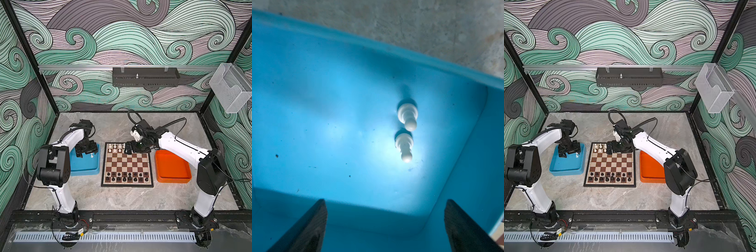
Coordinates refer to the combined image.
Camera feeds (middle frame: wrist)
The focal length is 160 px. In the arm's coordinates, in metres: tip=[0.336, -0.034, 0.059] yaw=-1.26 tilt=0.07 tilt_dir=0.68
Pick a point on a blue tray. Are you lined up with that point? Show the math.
Blue tray: pixel (287, 96)
Going straight down, the gripper lands at: (384, 155)
Gap right in the picture ≈ -0.075 m
Gap up in the picture ≈ 0.051 m
Picture right, in the arm's axes = (cos(yaw), sin(yaw)) = (cos(-1.26), sin(-1.26)) = (0.306, -0.952)
Picture up, in the arm's axes = (-sin(yaw), cos(yaw)) = (0.952, 0.306)
Move = gap right · picture right + gap up · picture up = -0.075 · (0.306, -0.952) + 0.051 · (0.952, 0.306) = (0.026, 0.087) m
Target = tip + move = (0.336, -0.034) + (0.026, 0.087) = (0.362, 0.053) m
Distance to move = √(0.026² + 0.087²) = 0.091 m
Lined up (within 0.02 m)? 0.091 ≥ 0.02, so no
